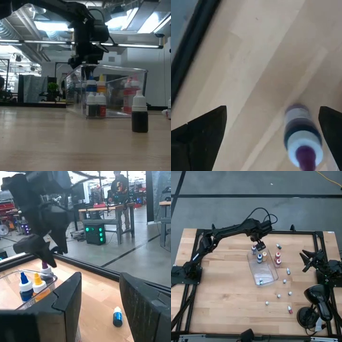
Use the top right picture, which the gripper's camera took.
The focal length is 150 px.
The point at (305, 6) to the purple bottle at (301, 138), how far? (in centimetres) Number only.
16.4
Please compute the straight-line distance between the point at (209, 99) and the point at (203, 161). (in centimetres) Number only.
16.6
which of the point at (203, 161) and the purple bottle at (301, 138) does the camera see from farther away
purple bottle at (301, 138)
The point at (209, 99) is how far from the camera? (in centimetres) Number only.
23.4
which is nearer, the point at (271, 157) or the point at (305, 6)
point at (305, 6)
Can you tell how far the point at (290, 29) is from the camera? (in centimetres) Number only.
20.4
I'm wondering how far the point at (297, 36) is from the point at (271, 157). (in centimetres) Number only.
17.7
